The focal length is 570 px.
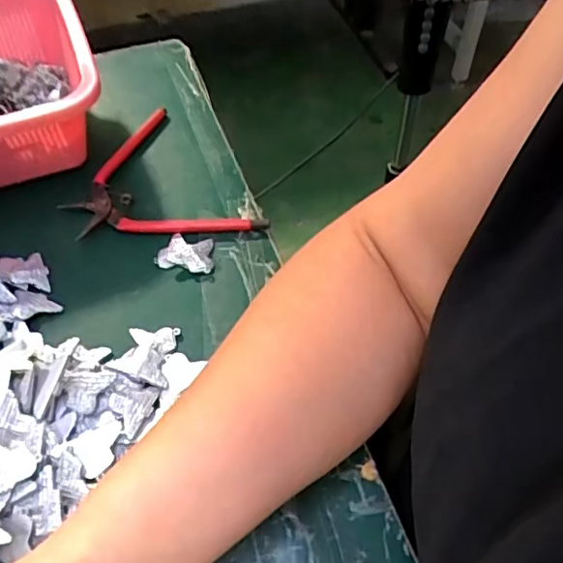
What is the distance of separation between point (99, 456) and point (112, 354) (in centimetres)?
6.7

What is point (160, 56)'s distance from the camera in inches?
20.93

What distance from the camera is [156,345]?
0.345 metres

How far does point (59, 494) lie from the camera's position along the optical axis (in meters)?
0.285

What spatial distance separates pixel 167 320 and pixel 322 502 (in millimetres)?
146

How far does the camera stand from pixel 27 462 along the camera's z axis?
0.291m

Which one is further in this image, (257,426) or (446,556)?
(257,426)

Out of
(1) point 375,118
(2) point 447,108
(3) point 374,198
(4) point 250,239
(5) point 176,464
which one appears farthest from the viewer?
(2) point 447,108

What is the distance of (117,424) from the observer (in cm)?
31.2

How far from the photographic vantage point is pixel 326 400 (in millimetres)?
265

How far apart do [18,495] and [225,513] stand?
0.114 m

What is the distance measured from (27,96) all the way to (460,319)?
1.209 ft

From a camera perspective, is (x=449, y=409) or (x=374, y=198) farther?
(x=374, y=198)

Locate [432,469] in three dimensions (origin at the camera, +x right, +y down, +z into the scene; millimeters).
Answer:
(58, 72, 221)

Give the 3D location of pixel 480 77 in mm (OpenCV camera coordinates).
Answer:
(750, -768, 2167)

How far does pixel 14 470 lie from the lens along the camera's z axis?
0.946 ft

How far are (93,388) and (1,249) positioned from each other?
141mm

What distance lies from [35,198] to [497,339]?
34.9 cm

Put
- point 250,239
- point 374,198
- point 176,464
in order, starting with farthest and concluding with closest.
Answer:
point 250,239, point 374,198, point 176,464

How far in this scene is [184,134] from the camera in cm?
46.6

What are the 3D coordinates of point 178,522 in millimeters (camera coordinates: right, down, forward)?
(-41, 97, 231)

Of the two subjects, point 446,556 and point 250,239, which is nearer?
point 446,556

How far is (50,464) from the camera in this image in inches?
11.60
